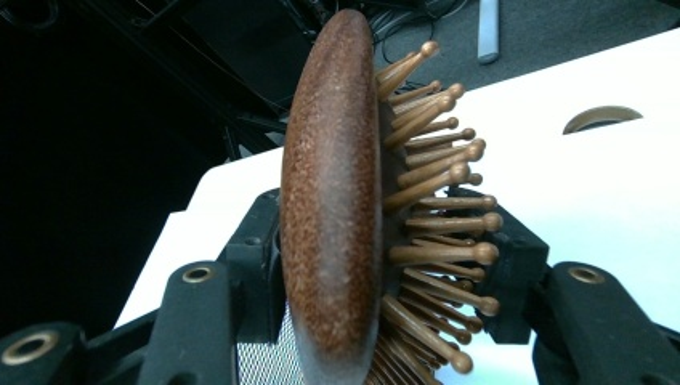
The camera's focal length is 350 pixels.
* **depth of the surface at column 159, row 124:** 56.5 inches
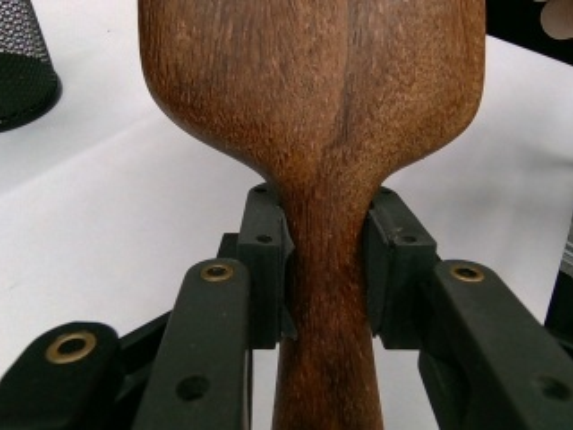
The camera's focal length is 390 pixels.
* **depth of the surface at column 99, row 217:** 7.8 inches
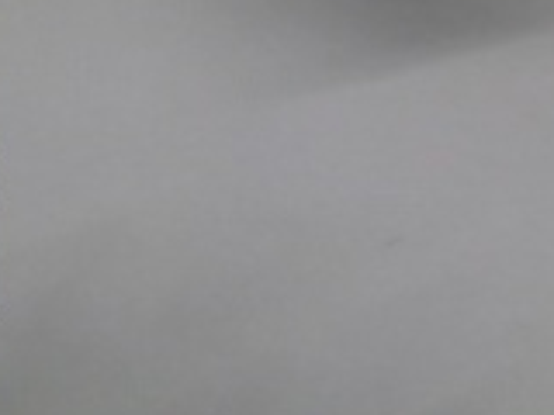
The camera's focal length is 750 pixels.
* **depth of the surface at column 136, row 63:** 8.0 inches
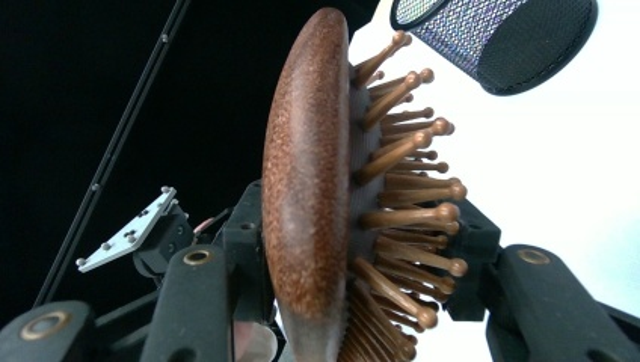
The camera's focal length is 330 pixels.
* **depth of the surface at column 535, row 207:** 7.6 inches
